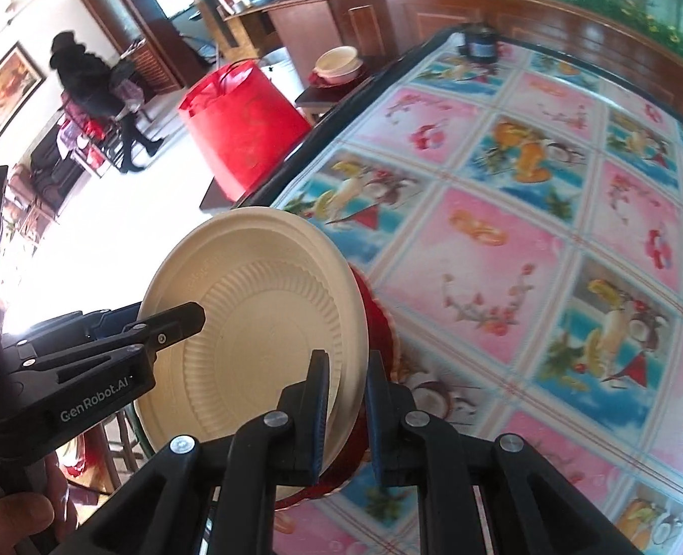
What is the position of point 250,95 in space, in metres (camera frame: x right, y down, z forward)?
(-0.176, -0.351, 0.508)

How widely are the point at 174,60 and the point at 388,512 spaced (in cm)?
385.7

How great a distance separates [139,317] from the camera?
0.510 ft

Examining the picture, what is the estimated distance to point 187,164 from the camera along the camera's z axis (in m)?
1.803

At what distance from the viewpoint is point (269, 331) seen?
167 mm

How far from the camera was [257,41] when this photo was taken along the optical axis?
1514 millimetres

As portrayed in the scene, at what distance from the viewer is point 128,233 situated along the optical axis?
1.689m

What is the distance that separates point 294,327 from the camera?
16.2cm

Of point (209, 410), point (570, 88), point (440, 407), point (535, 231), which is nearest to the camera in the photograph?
point (209, 410)

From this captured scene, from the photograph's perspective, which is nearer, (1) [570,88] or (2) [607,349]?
(2) [607,349]

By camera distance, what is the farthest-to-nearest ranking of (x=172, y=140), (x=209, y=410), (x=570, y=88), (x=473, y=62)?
(x=172, y=140) > (x=473, y=62) > (x=570, y=88) > (x=209, y=410)

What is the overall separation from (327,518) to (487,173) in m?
0.338

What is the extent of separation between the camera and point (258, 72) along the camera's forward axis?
1.689ft

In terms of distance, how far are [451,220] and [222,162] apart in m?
0.507

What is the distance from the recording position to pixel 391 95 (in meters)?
0.372

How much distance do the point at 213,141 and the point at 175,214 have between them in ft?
4.155

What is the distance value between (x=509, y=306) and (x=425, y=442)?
18.8 cm

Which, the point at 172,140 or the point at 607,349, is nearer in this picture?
the point at 607,349

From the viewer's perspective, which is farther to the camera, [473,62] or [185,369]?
[473,62]

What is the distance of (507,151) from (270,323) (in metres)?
0.294

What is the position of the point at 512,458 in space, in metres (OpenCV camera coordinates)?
(0.042, 0.044, 0.058)

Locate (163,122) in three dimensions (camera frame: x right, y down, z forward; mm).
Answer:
(-1763, -1529, 2415)

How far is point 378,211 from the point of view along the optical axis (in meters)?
0.290
